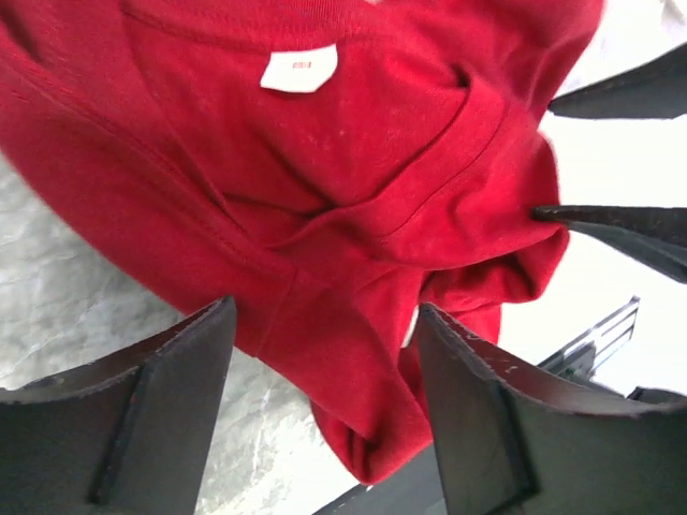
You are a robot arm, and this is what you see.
1. so where's the small white neck label relative to the camera? x, y, z please, in millimeters, axes x forward, y left, z up.
149, 15, 68
